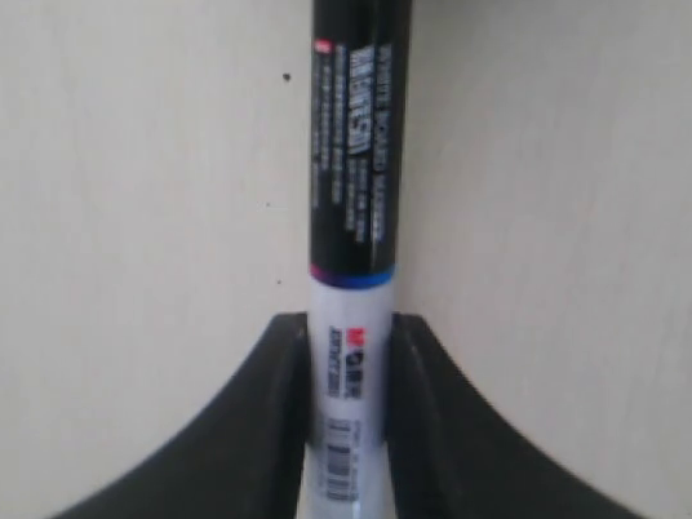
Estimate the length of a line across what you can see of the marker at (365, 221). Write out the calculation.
True span ≈ 1.2 cm
Opposite edges: (311, 220), (396, 222)
Span in the image = √((396 - 311)² + (222 - 220)²) = 85 px
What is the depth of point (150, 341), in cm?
16.7
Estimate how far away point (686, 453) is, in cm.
11.3
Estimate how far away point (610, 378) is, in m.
0.115
